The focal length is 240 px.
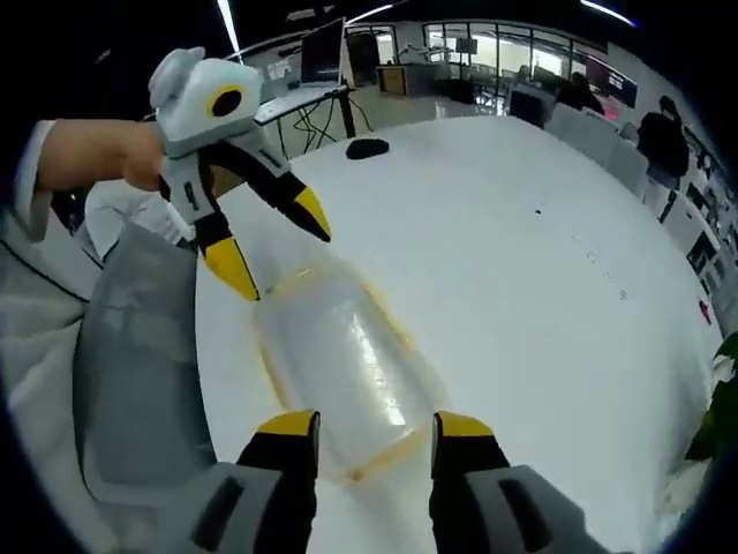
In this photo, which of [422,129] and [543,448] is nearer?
[543,448]

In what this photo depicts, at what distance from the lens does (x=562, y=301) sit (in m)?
0.249

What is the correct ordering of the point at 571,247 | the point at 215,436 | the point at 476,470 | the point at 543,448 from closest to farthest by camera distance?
the point at 476,470, the point at 543,448, the point at 215,436, the point at 571,247

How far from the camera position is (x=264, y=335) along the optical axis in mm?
280

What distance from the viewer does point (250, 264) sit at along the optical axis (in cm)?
35.1

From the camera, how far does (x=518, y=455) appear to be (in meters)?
0.168

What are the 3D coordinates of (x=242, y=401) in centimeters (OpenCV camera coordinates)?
(-14.8, 12.3, 23.5)

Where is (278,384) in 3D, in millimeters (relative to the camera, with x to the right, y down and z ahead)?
(-102, 100, 243)

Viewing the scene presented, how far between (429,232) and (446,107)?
4357 millimetres

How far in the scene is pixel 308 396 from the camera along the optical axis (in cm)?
23.3

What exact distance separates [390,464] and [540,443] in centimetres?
15.7

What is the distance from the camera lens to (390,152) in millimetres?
499

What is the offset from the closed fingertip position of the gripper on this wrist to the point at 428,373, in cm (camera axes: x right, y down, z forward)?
(4.8, 2.4, 10.5)

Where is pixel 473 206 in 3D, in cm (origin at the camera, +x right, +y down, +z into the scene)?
(17.3, -14.9, 36.3)

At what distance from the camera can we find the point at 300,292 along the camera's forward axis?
1.012ft

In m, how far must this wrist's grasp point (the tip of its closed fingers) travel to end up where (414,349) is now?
0.126

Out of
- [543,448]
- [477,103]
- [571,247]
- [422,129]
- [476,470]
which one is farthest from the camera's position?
[477,103]

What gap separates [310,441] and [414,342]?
188mm

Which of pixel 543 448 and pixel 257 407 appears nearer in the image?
pixel 543 448

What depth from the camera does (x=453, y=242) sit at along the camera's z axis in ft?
1.059

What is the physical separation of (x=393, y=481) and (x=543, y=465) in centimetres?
15.8

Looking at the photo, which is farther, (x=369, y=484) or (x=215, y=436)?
(x=215, y=436)

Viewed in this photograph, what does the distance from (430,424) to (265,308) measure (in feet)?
0.798

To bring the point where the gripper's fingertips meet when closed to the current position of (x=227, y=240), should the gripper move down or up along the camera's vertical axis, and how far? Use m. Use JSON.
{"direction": "up", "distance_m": 0.093}

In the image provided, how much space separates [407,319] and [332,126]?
302.4 centimetres

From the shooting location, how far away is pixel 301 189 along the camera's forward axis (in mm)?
191

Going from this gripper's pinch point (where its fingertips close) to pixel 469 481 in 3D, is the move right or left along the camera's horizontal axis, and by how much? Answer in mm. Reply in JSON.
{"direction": "right", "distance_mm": 19}
